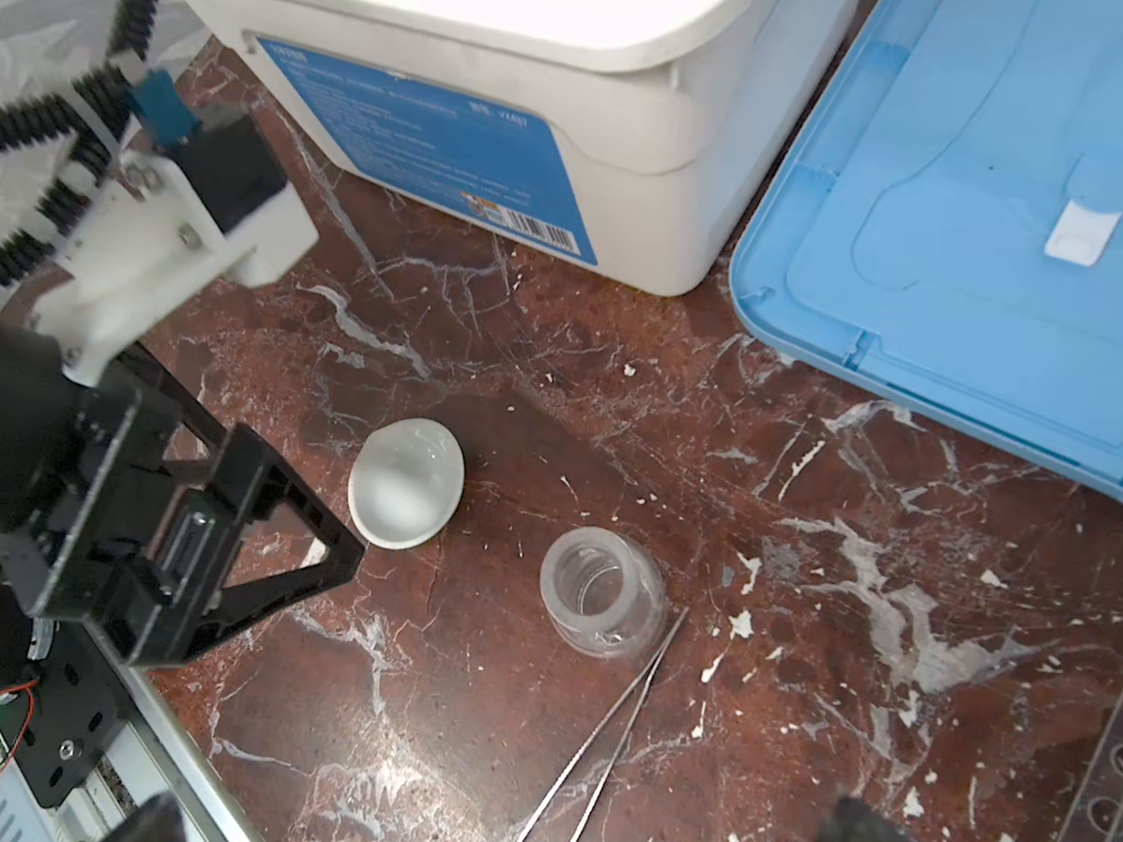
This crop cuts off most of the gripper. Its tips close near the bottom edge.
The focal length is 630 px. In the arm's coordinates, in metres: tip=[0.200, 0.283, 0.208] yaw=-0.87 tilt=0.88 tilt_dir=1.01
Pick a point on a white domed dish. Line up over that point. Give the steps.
White domed dish: at (408, 472)
Going straight down, the gripper lands at: (652, 754)
Gap right in the picture ≈ -0.112 m
Gap up in the picture ≈ 0.127 m
Picture right, in the arm's axes = (cos(yaw), sin(yaw)) = (cos(-0.87), sin(-0.87)) = (0.645, -0.764)
Picture up, in the arm's axes = (-sin(yaw), cos(yaw)) = (0.764, 0.645)
Move = gap right × picture right + gap up × picture up = -0.112 × (0.645, -0.764) + 0.127 × (0.764, 0.645) = (0.025, 0.167) m
Goal = tip + move = (0.200, 0.283) + (0.025, 0.167) = (0.225, 0.450) m
Length of the move = √(0.025² + 0.167²) = 0.169 m
Lined up before moving (within 0.02 m)? 0.169 ≥ 0.02, so no
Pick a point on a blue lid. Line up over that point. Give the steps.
Blue lid: at (1084, 233)
Going straight down, the gripper lands at: (652, 754)
Gap right in the picture ≈ 0.199 m
Gap up in the picture ≈ 0.192 m
Picture right, in the arm's axes = (cos(yaw), sin(yaw)) = (cos(-0.87), sin(-0.87)) = (0.645, -0.764)
Picture up, in the arm's axes = (-sin(yaw), cos(yaw)) = (0.764, 0.645)
Move = gap right × picture right + gap up × picture up = 0.199 × (0.645, -0.764) + 0.192 × (0.764, 0.645) = (0.275, -0.028) m
Goal = tip + move = (0.200, 0.283) + (0.275, -0.028) = (0.475, 0.255) m
Length of the move = √(0.275² + (-0.028)²) = 0.276 m
Lined up before moving (within 0.02 m)? 0.276 ≥ 0.02, so no
